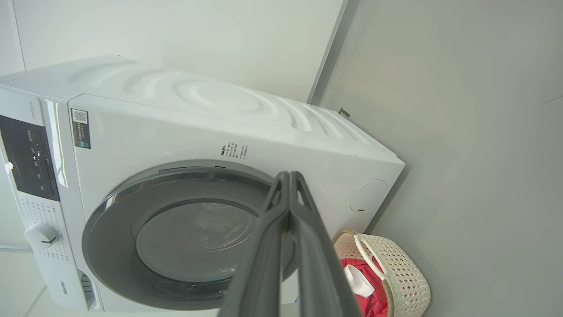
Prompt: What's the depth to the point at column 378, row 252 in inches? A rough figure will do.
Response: 15

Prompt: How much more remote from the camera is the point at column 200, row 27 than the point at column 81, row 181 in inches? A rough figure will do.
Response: 15

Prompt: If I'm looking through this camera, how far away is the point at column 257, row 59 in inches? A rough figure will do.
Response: 30

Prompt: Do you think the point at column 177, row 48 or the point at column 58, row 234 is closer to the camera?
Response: point at column 58, row 234

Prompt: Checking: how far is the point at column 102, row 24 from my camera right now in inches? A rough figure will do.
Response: 25

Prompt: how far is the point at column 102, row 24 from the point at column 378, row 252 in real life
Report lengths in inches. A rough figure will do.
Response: 37

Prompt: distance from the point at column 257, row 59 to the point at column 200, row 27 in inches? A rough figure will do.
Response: 8

